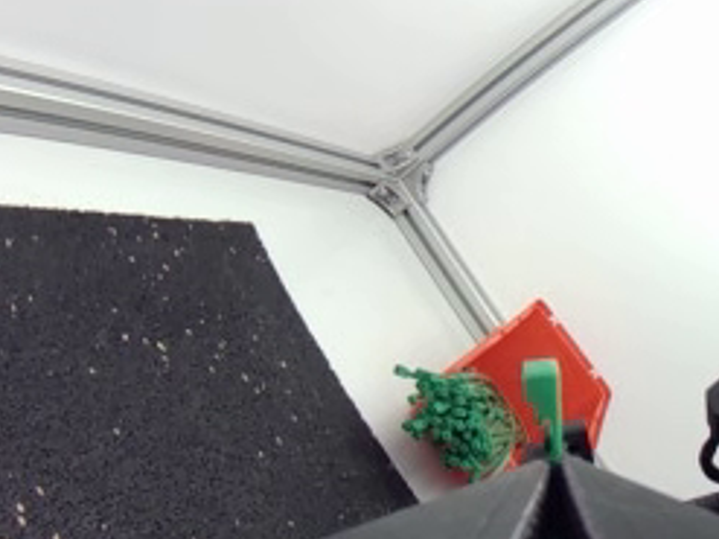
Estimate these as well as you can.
depth check: the surface at [682, 307] vs the surface at [228, 88], which is farther
Answer:
surface at [682, 307]
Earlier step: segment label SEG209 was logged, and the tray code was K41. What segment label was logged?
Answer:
SEG209
The surface at [522, 65] nearer to the lens than the red box at [577, 368]?
Answer:
no
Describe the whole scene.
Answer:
A black speckled mat lies on a white surface inside an enclosure with white panels and metal frame rails meeting at a corner. Near that corner is a red container with a bundle of thin stems with green tips. Dark gripper parts and an upright green piece are visible at the bottom.
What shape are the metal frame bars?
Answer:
Long, straight and grooved
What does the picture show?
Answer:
A robot or gripper camera's view of a white, metal-framed enclosure with a dark speckled mat and a red bin holding a bundle of green-tipped items.
What distance is the surface at [82, 219] from the camera at, in millimetres? Number only.
Answer:
443
